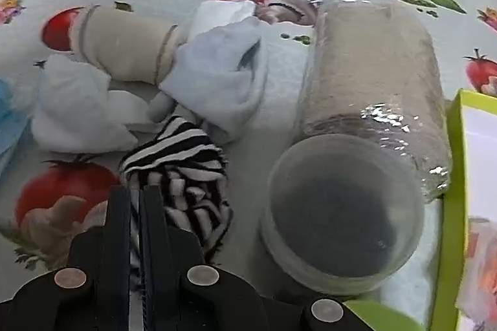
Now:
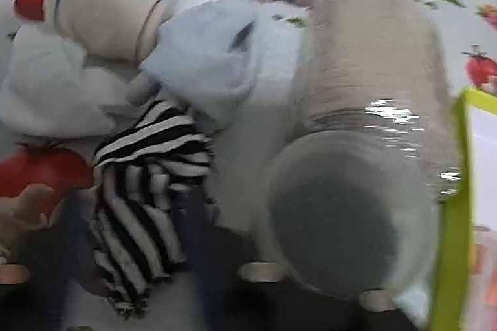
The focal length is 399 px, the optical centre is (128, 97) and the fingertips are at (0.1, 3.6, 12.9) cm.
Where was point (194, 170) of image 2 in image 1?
[208, 176]
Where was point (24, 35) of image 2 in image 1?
[53, 63]
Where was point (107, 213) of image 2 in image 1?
[133, 215]
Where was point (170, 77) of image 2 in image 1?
[185, 95]
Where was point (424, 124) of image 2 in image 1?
[416, 125]
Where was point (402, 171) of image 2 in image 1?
[395, 169]
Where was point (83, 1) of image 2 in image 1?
[106, 30]
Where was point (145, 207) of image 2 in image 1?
[166, 208]
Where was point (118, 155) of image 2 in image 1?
[141, 164]
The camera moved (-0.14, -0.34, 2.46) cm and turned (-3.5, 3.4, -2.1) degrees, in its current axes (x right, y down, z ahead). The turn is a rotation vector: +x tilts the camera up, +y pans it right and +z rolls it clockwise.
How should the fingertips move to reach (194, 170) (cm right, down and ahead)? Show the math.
Same point in image 1: (208, 176)
Lens distortion: small
With the camera's turn undone = (208, 176) rotated by (3.5, -3.4, 2.1) degrees = (181, 153)
Disparity in y = 153 - 170 = -17 px
Pixels from centre = 153 - 97 = 56 px
Depth = (focal length · move down - pixels from centre · move ahead) / disparity = (399 · (-0.34) - 56 · 2.46) / (-17) = (-135.66 - 137.76) / (-17) = -273.42 / (-17) = 16.1 cm
Right of the camera = (x - centre x) · depth / focal length = (194 - 128) · 16.1 / 399 = 2.7 cm
Down from the camera = (y - centre y) · depth / focal length = (170 - 97) · 16.1 / 399 = 2.9 cm
Offset = (right, down, depth) - fingertips = (2.7, 2.9, 16.1) - (0.1, 3.6, 12.9) = (2.6, -0.7, 3.2) cm
Is that point where the fingertips would close? no
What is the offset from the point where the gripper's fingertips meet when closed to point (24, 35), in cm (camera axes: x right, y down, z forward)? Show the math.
Same point in image 1: (53, 63)
Lens distortion: small
With the camera's turn undone = (53, 63) rotated by (3.5, -3.4, 2.1) degrees = (29, 34)
Disparity in x = 29 - 24 = 5 px, too small to triangulate
Depth by eye ≈ 23.1 cm
Right of the camera ≈ -6.3 cm
Down from the camera ≈ -3.8 cm
Offset = (right, down, depth) - fingertips = (-6.3, -3.8, 23.1) - (0.1, 3.6, 12.9) = (-6.4, -7.4, 10.2) cm
Is that point where the fingertips would close? no
